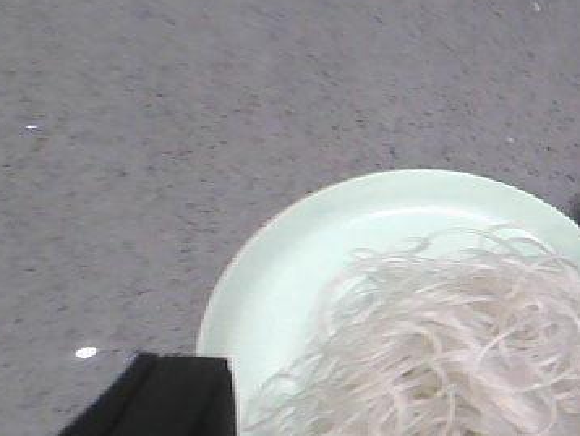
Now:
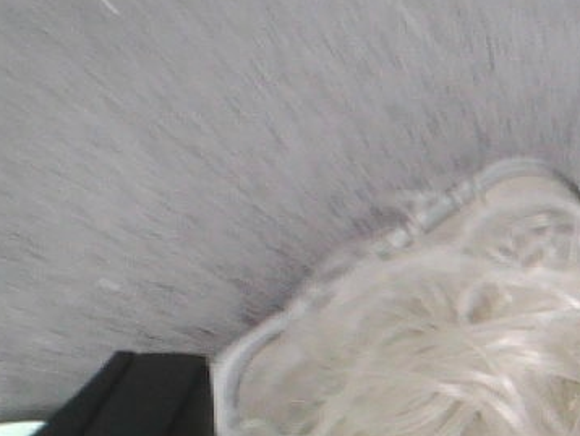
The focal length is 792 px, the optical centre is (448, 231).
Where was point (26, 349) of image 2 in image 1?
[430, 155]
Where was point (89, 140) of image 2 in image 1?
[480, 56]
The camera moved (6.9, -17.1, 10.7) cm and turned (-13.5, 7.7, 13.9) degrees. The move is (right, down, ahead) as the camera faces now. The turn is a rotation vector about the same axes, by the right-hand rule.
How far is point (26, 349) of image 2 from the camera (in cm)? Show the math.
In image 1: (430, 155)
Lens distortion: small
With the camera's turn undone = (430, 155) rotated by (13.5, -7.7, -13.9) degrees = (277, -22)
Shift in y = -22 - 349 = -371 px
Pixels from centre = -22 - 231 = -253 px
Depth = (focal length × move down - pixels from centre × move ahead) / shift = (792 × (-17.1) - (-253) × 10.7) / (-371) = (-13543.2 - (-2707.1)) / (-371) = -10836.1 / (-371) = 29.2 cm
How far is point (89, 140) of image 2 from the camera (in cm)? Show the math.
In image 1: (480, 56)
Lens distortion: small
With the camera's turn undone = (480, 56) rotated by (13.5, -7.7, -13.9) degrees = (301, -145)
Shift in y = -145 - 140 = -285 px
Pixels from centre = -145 - 231 = -376 px
Depth = (focal length × move down - pixels from centre × move ahead) / shift = (792 × (-17.1) - (-376) × 10.7) / (-285) = (-13543.2 - (-4023.2)) / (-285) = -9520 / (-285) = 33.4 cm
